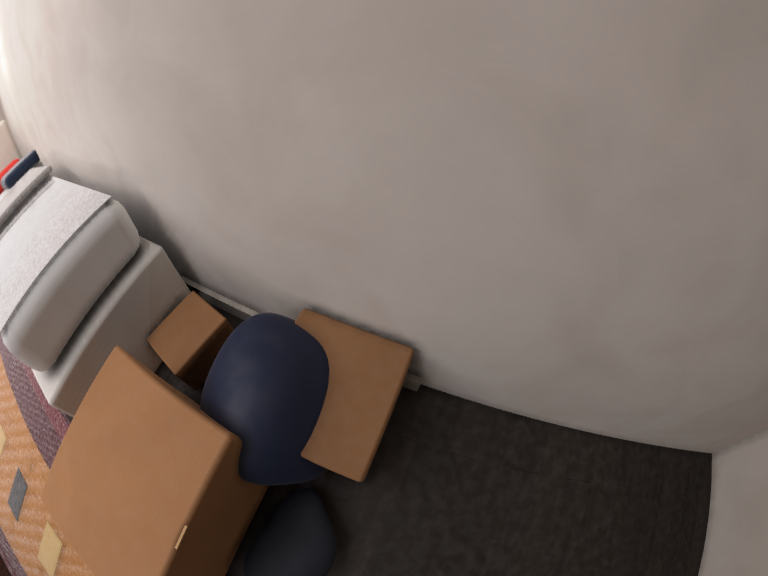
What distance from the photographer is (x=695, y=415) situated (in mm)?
616

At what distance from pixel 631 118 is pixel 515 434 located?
1.093 m

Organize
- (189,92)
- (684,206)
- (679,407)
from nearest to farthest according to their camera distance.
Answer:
(684,206)
(189,92)
(679,407)

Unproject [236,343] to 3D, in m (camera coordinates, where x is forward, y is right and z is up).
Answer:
(0.746, -0.406, -0.153)

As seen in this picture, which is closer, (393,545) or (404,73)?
(404,73)

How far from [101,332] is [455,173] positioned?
1.184 meters

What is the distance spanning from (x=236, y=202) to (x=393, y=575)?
123.7 cm

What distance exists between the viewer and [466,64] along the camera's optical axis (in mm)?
301

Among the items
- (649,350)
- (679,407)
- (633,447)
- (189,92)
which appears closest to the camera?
(189,92)

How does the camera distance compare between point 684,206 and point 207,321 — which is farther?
point 207,321

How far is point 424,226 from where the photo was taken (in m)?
0.541

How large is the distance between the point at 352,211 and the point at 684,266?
660 mm

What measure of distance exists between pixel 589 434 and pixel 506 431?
0.418 m

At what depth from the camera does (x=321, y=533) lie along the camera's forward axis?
2.190ft

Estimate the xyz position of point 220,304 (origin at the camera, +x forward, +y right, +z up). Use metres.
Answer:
(1.213, -0.738, -0.074)

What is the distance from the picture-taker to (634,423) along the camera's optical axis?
79.9cm

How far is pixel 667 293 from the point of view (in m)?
0.402

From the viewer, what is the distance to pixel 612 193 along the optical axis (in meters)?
0.342

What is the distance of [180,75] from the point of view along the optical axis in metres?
0.421

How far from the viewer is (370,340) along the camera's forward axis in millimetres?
882

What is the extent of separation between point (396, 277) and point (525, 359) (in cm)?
42.3

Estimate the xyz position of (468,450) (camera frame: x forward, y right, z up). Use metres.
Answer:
(0.952, 0.308, -0.592)

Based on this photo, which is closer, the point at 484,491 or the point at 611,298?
the point at 611,298
